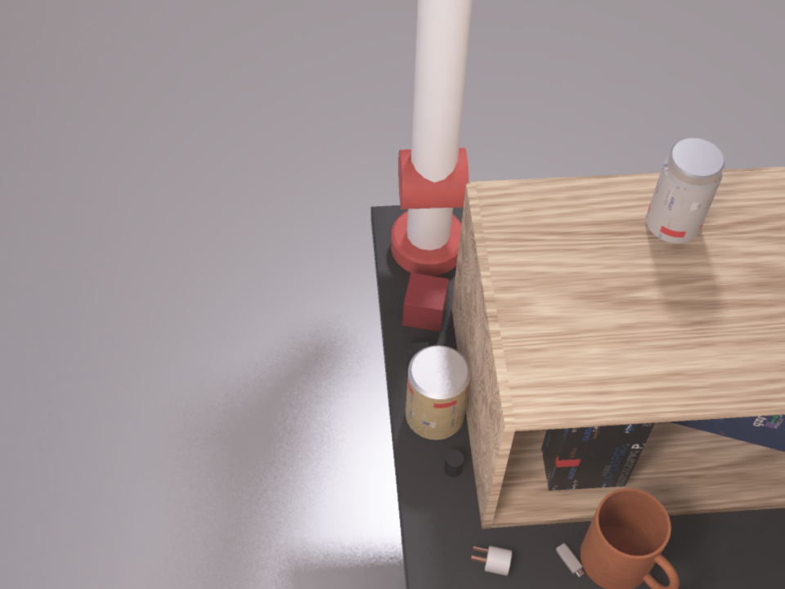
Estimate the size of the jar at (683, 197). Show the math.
Physical size ≈ 12.0 cm
Edges: (668, 242), (703, 140)
Apparent size = sqrt((703 - 668)^2 + (242 - 140)^2) = 108 px
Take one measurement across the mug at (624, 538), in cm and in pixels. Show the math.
Physical size ≈ 9.2 cm
Edges: (584, 538), (668, 538)
Apparent size = 668 - 584 = 84 px
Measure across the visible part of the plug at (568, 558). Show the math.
Physical size ≈ 4.1 cm
Edges: (559, 545), (581, 575)
Apparent size = sqrt((581 - 559)^2 + (575 - 545)^2) = 37 px
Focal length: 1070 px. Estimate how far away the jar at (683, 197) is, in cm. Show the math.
Distance from the camera = focal length * physical size / apparent size = 1070 * 12.0 / 108 = 118.9 cm
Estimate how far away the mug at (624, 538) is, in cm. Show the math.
Distance from the camera = focal length * physical size / apparent size = 1070 * 9.2 / 84 = 117.2 cm
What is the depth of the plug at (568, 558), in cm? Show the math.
Distance from the camera = focal length * physical size / apparent size = 1070 * 4.1 / 37 = 118.6 cm
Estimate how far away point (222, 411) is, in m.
2.040
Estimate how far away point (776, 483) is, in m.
1.298
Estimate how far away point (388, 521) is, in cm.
192.0
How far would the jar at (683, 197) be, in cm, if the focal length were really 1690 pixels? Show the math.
Distance from the camera = focal length * physical size / apparent size = 1690 * 12.0 / 108 = 187.8 cm
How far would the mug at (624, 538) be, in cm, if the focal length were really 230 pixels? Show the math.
Distance from the camera = focal length * physical size / apparent size = 230 * 9.2 / 84 = 25.2 cm
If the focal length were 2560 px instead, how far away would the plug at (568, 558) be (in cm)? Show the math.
Distance from the camera = focal length * physical size / apparent size = 2560 * 4.1 / 37 = 283.7 cm
